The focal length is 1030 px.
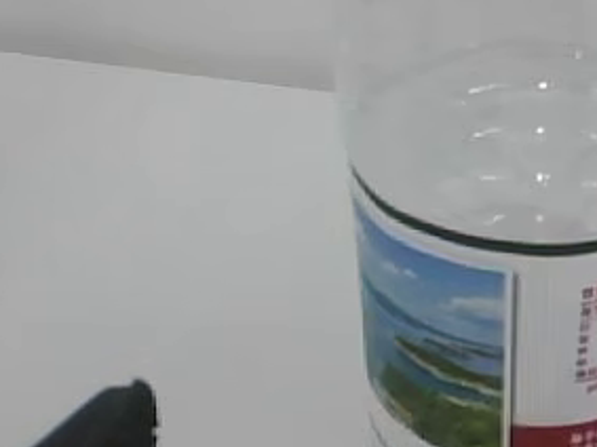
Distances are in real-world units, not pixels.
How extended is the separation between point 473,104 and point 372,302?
4.5 centimetres

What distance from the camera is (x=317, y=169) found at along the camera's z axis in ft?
1.308

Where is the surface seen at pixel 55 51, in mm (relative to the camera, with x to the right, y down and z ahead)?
(-115, -83, 516)

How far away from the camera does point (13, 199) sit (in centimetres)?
40.4

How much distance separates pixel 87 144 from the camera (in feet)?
1.411

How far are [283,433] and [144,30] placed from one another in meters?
0.253

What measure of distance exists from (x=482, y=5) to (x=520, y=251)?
11.19 inches

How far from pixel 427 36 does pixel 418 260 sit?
0.288m

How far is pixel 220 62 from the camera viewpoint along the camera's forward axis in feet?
1.578

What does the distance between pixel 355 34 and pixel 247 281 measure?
145 millimetres

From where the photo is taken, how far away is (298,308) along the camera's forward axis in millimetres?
334

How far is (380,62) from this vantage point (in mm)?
447

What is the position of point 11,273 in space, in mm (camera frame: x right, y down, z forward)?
(-96, 17, 366)

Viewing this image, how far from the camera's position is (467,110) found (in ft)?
0.482

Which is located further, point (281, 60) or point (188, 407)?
point (281, 60)

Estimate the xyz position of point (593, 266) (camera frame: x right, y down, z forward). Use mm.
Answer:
(43, 6, 148)

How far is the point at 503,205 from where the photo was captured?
0.147 m

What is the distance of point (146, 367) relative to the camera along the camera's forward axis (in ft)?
1.050

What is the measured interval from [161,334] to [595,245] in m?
0.206
